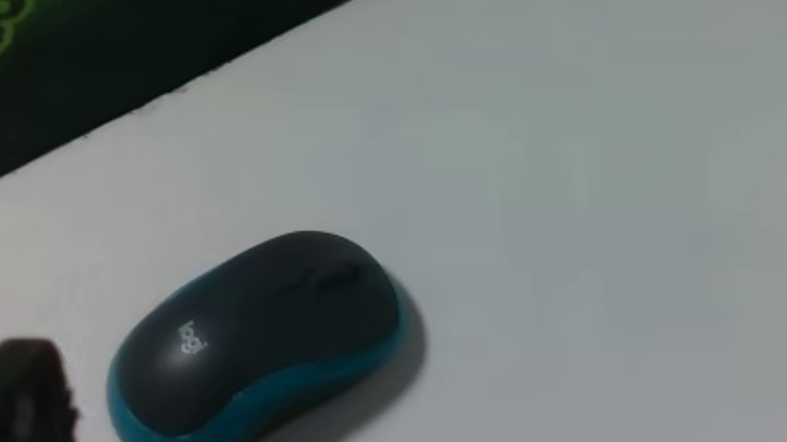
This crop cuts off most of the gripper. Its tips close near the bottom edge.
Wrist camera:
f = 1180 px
Input: 0.09 meters forward along the gripper axis — would that still leave it short of the mouse? Reply YES or NO.
Output: YES
Input: In order to align with the mouse, should the arm translate left or right?
Output: left
